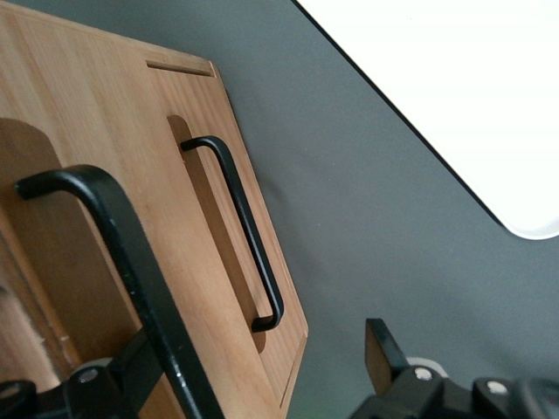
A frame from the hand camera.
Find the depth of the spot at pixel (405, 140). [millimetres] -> 340 millimetres
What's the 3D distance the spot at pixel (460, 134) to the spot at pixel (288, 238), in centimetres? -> 21.4 centimetres
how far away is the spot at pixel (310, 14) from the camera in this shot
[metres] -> 0.324 metres
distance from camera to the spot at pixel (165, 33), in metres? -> 0.365 metres
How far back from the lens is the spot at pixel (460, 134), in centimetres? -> 32.3 centimetres
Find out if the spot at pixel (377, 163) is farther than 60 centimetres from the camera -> no
